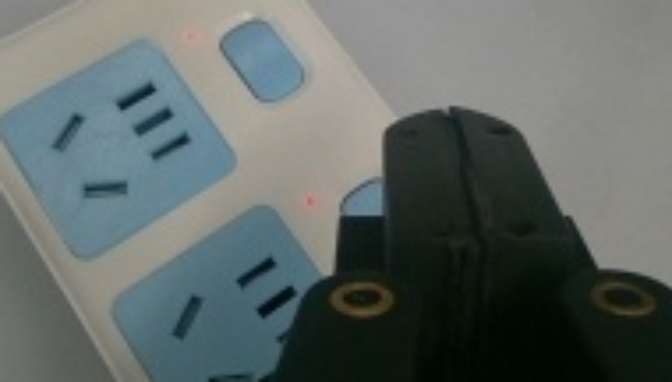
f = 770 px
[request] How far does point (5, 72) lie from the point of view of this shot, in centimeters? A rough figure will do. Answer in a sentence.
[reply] The range from the camera to point (5, 72) is 15 cm.
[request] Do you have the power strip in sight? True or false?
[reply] True.
